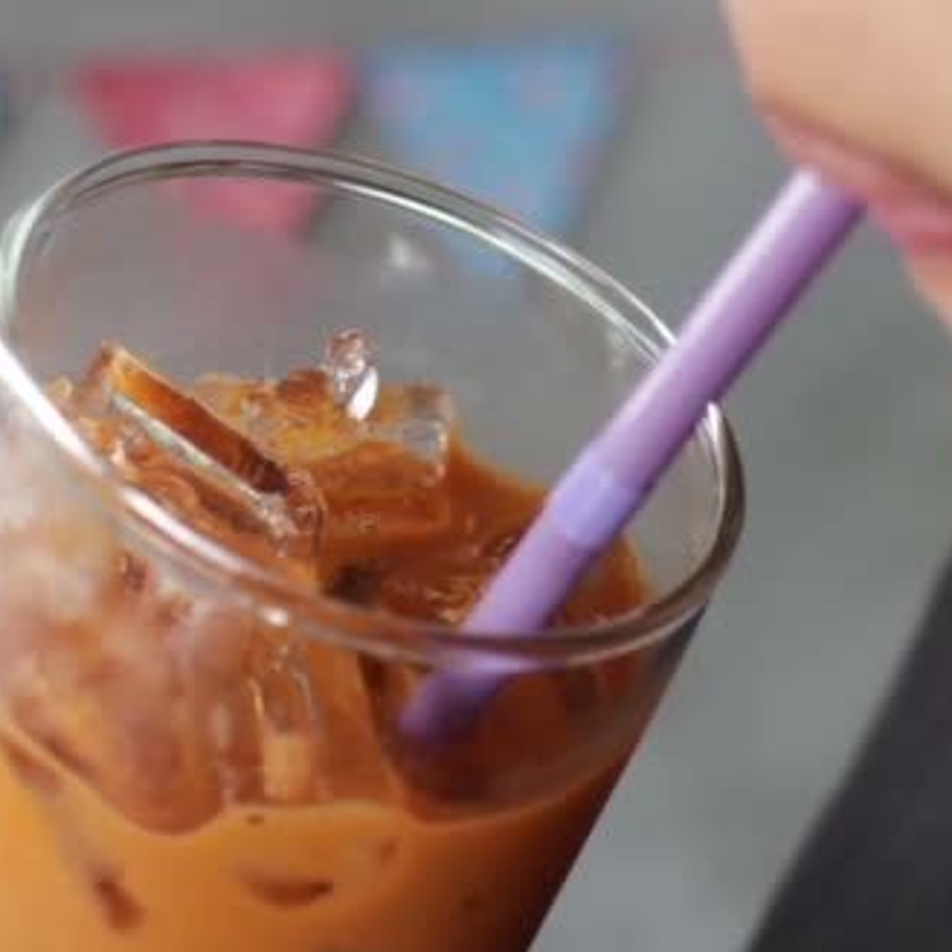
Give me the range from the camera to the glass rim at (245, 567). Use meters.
Approx. 0.301m.
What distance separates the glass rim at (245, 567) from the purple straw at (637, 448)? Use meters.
Approx. 0.040m.
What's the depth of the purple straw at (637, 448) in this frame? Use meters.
Approx. 0.307m.
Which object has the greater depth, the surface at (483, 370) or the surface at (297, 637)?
The surface at (483, 370).
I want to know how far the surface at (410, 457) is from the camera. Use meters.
Approx. 0.354m.
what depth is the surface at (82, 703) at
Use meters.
Approx. 0.311m.
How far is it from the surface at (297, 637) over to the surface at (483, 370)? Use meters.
Approx. 0.083m.
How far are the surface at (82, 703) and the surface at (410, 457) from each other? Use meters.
Approx. 0.058m.
